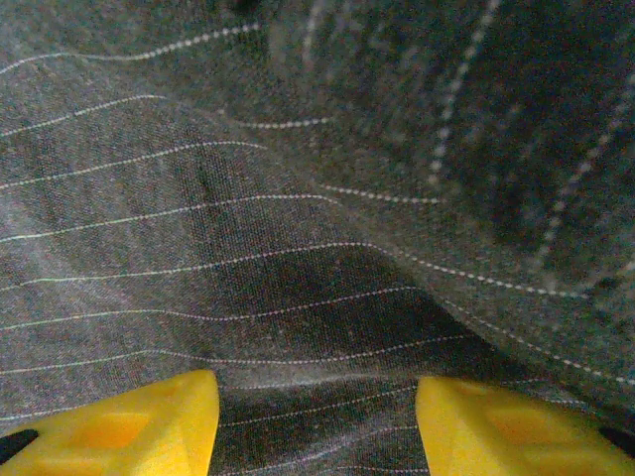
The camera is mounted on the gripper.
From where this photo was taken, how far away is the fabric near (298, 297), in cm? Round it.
Approx. 9 cm
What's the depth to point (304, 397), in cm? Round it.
Approx. 10 cm
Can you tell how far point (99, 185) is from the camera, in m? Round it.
Approx. 0.09 m
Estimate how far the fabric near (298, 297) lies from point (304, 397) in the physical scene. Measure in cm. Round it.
Approx. 3 cm
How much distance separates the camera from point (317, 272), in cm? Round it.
Approx. 9 cm
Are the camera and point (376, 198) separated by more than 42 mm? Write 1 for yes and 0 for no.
1
